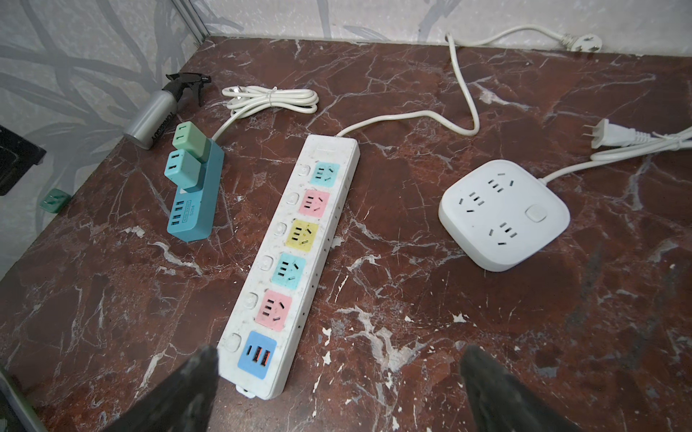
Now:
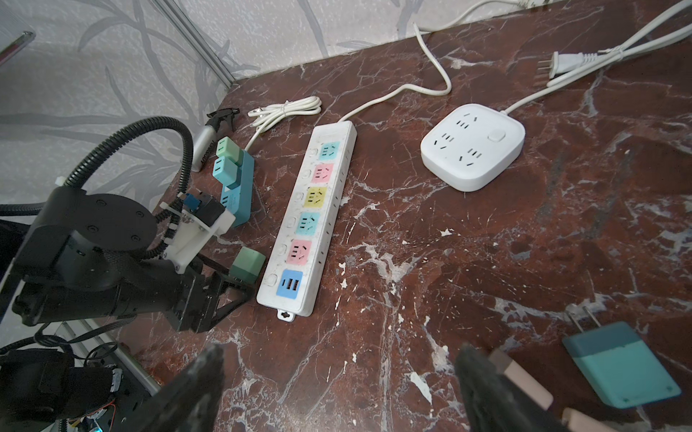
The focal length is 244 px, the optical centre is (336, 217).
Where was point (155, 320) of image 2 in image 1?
[64, 352]
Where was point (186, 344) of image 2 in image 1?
[105, 398]
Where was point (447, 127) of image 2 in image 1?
[476, 185]
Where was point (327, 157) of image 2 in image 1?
[322, 182]
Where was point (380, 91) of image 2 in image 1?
[392, 105]
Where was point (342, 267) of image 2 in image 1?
[326, 334]
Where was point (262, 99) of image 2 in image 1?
[242, 72]
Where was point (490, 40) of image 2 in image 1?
[527, 78]
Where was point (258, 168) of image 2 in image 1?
[228, 166]
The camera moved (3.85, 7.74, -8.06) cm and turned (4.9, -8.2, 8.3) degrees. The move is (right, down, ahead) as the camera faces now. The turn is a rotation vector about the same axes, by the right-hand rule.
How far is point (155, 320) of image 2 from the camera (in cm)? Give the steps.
Match in image 1: (64, 352)
Lens distortion: small, but non-square pixels can throw off triangulation
Depth ≈ 45.1 cm
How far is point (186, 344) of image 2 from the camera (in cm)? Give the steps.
Match in image 1: (105, 398)
Lens distortion: small, but non-square pixels can throw off triangulation
Depth ≈ 39.5 cm
